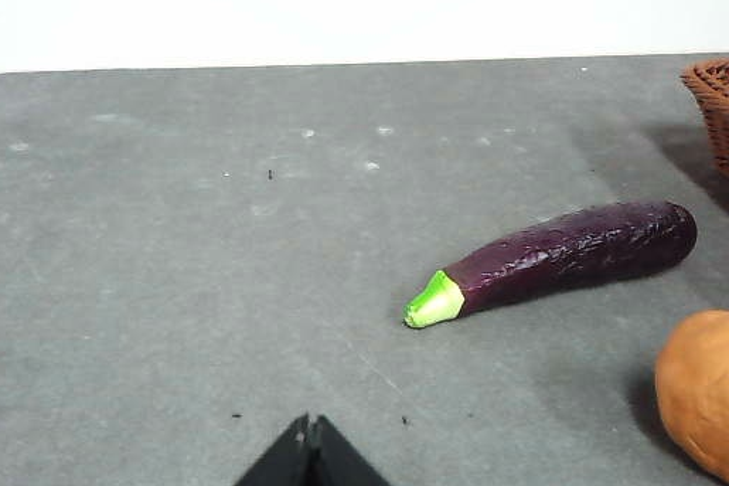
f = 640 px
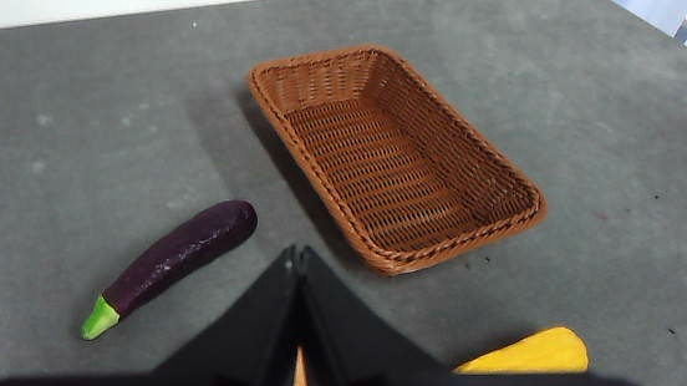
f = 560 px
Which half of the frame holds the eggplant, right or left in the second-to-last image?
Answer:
Right.
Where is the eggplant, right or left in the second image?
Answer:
Left.
